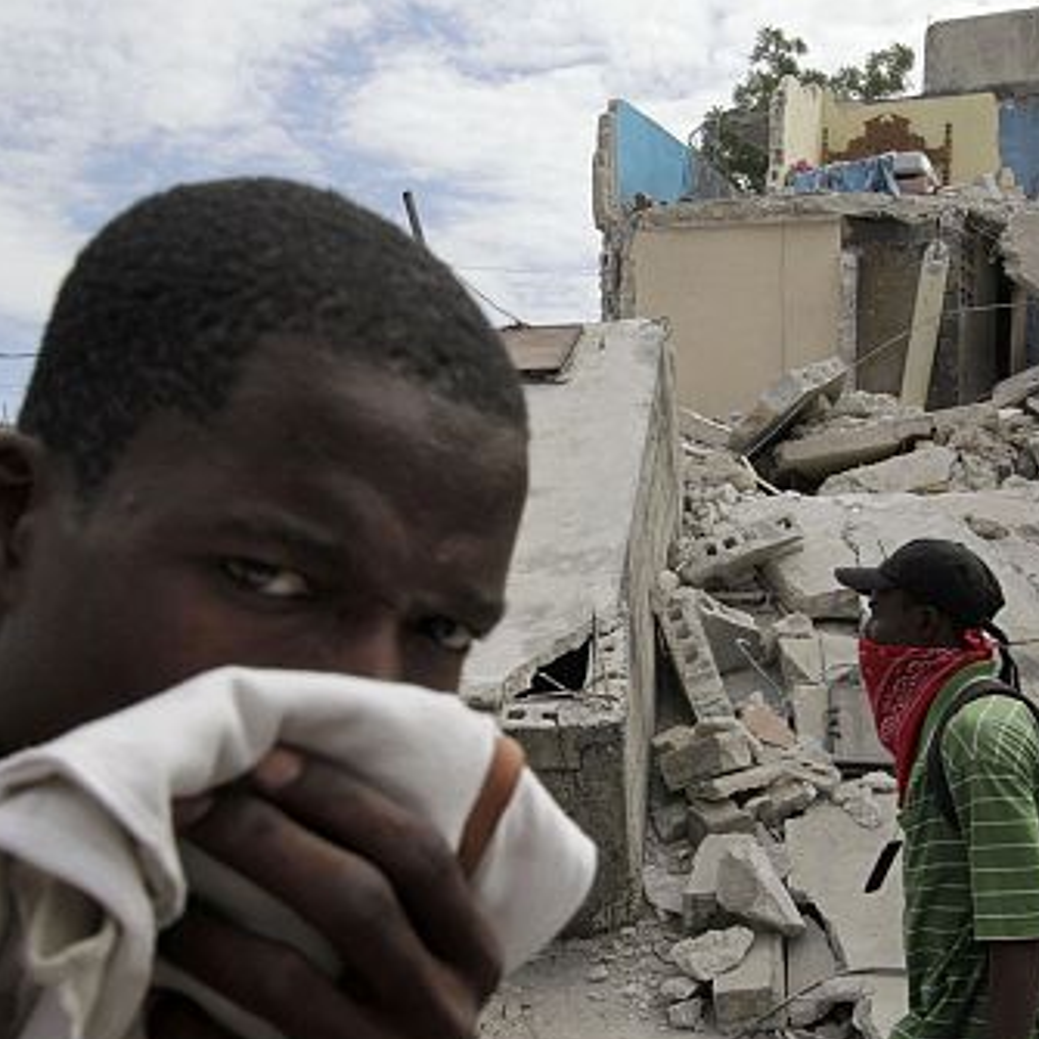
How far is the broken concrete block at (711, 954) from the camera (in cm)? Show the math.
Edges: (672, 965), (755, 934)
Physical size ≈ 32.7 cm
Size in the image = √((755 - 672)² + (965 - 934)²) = 89 px
Focal length ≈ 1540 px
Distance = focal length × physical size / size in the image = 1540 × 32.7 / 89 = 565.8 cm
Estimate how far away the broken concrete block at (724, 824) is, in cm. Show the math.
Edges: (689, 834), (758, 823)
Physical size ≈ 31.1 cm
Size in the image = √((758 - 689)² + (834 - 823)²) = 70 px
Distance = focal length × physical size / size in the image = 1540 × 31.1 / 70 = 684.2 cm
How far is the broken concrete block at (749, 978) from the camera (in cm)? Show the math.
Edges: (784, 951), (714, 1024)
Physical size ≈ 36.4 cm
Size in the image = √((784 - 714)² + (1024 - 951)²) = 101 px
Distance = focal length × physical size / size in the image = 1540 × 36.4 / 101 = 555.0 cm
